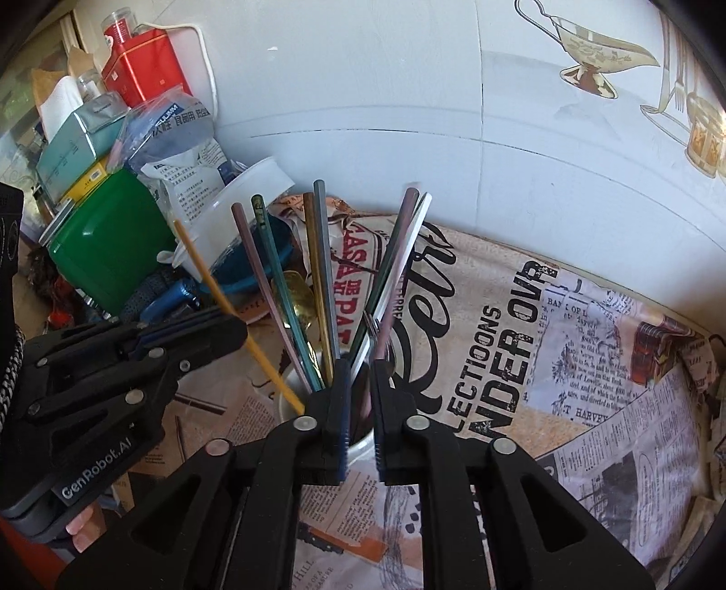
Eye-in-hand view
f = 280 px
(1) How much more distant from the viewpoint is the point at (171,223) than the point at (523,143)?
Solution: 7.1 cm
(2) Straight-line distance, the gold spoon located at (297,295) to the point at (400,239)?
Solution: 8.4 cm
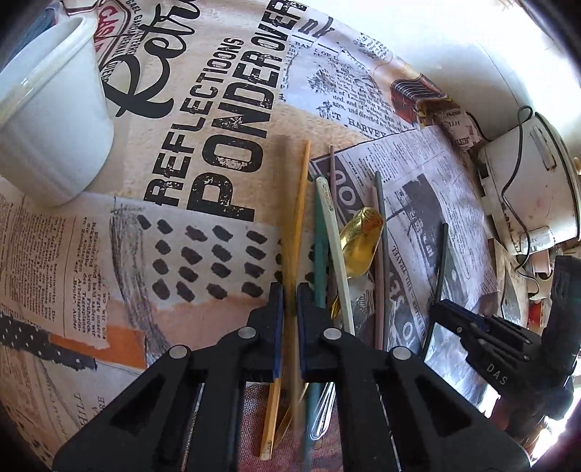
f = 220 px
(3) How much more distant from the viewpoint is the point at (172,101) than the point at (154,325)?
Solution: 3.4 cm
(4) Straight-line distance, the brown chopstick located at (287,203) to the point at (172,101)?
Solution: 12.0 cm
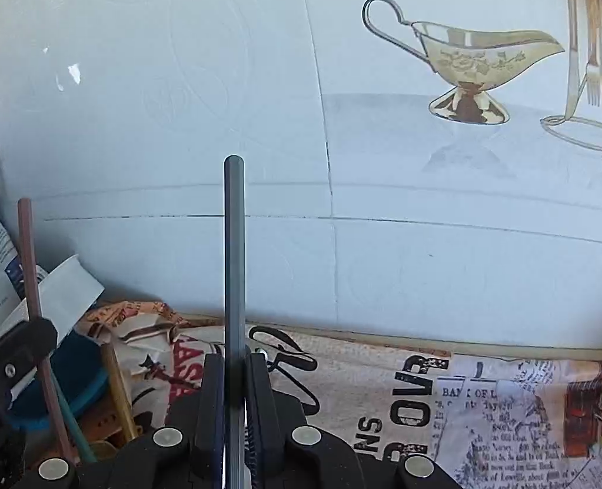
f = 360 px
(5) How much more distant from the viewpoint is the point at (10,253) than the point at (454,155)?
Solution: 7.2 cm
(6) Straight-line distance, the point at (167,487) to the point at (454,155)?
Solution: 23.9 cm
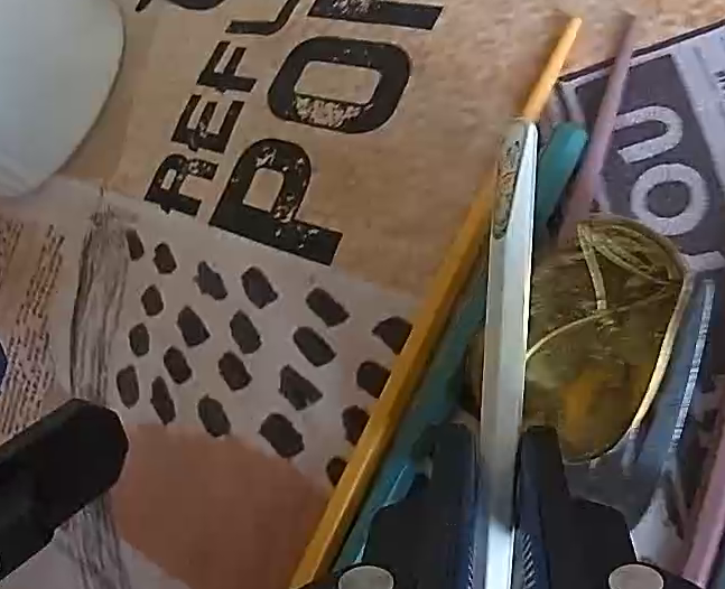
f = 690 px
(7) How much more distant from the viewpoint is the point at (614,64) than the gold spoon located at (606,324)?
Solution: 2.7 cm
(8) Straight-line distance, the gold spoon located at (606,324) to the point at (614,64)?
Solution: 6.4 cm
